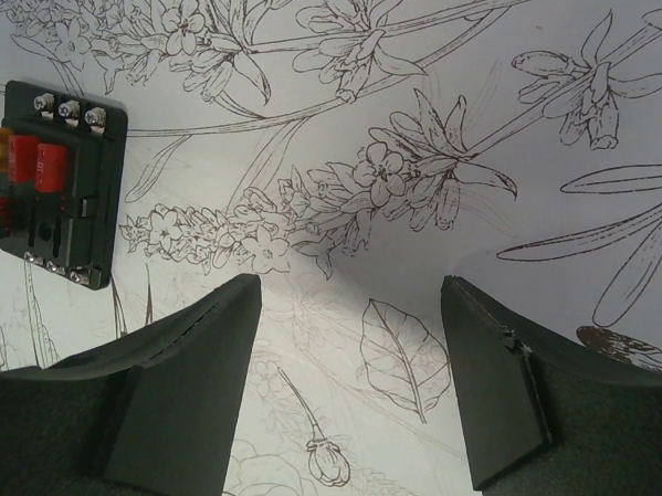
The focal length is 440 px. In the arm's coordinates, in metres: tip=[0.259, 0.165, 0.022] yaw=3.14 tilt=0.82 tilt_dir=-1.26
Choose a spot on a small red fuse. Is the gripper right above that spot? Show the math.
Small red fuse: at (52, 156)
Spot straight below the gripper: (356, 276)
Error right in the image ≈ -0.116 m
Error up in the image ≈ 0.047 m
Image right, in the arm's axes = (cos(yaw), sin(yaw)) = (cos(3.14), sin(3.14)) = (-1.000, 0.002)
Image up, in the arm's axes = (-sin(yaw), cos(yaw)) = (-0.002, -1.000)
Move = error right * image right + error up * image up = -0.116 * (-1.000, 0.002) + 0.047 * (-0.002, -1.000) = (0.116, -0.047) m
New position = tip + move = (0.259, 0.165) + (0.116, -0.047) = (0.375, 0.118) m
Length of the move = sqrt(0.116^2 + (-0.047)^2) = 0.125 m
Lined up (within 0.02 m)? 0.125 >= 0.02, so no
